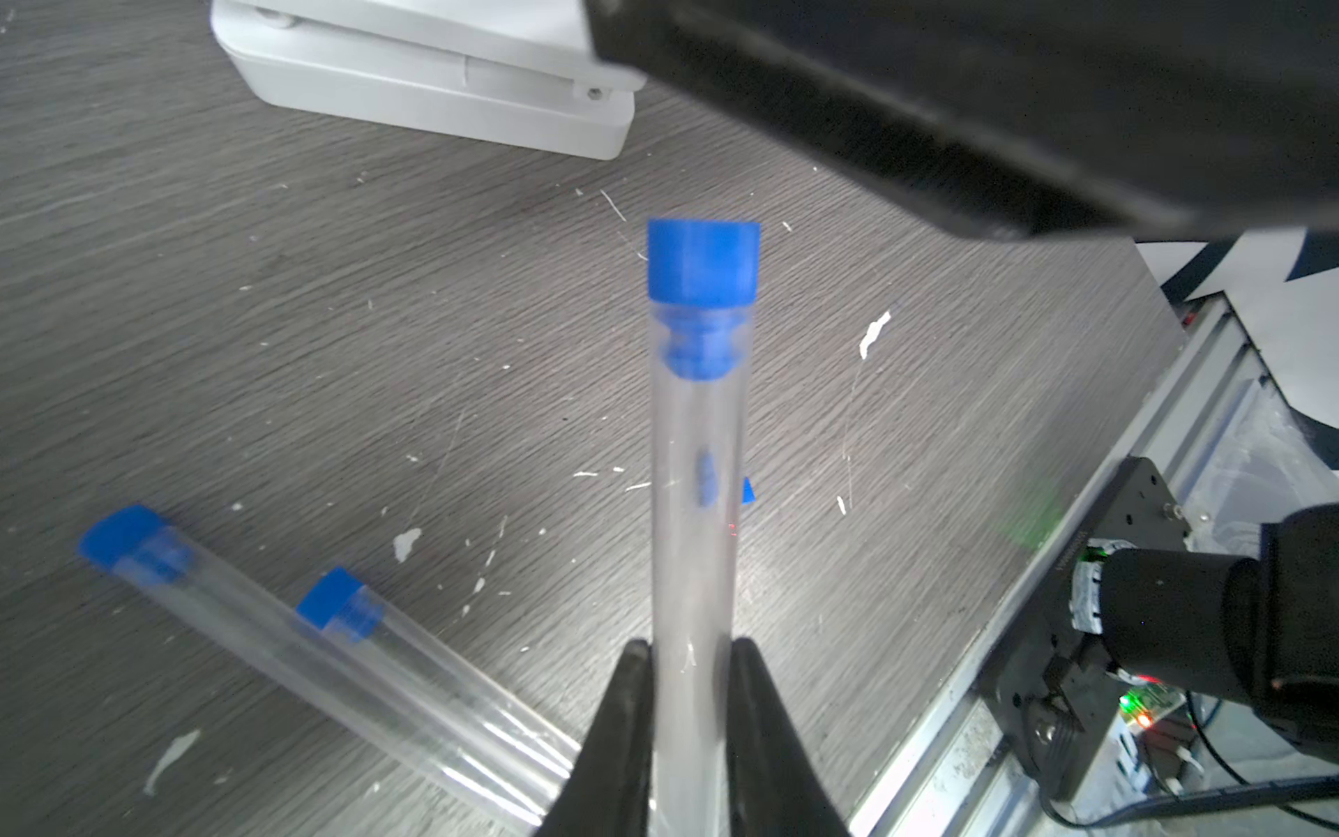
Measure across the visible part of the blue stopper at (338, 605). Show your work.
Physical size: about 2.2 cm
Opposite edges: (314, 585), (370, 632)
Size in the image = sqrt((370 - 314)^2 + (632 - 585)^2) = 73 px
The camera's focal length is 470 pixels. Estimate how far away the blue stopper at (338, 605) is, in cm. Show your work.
Distance from the camera = focal length * physical size / size in the image = 470 * 2.2 / 73 = 14.2 cm
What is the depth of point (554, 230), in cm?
20.6
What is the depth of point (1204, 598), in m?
0.213
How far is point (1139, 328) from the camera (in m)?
0.368
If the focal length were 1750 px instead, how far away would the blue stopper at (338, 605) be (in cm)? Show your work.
Distance from the camera = focal length * physical size / size in the image = 1750 * 2.2 / 73 = 52.7 cm
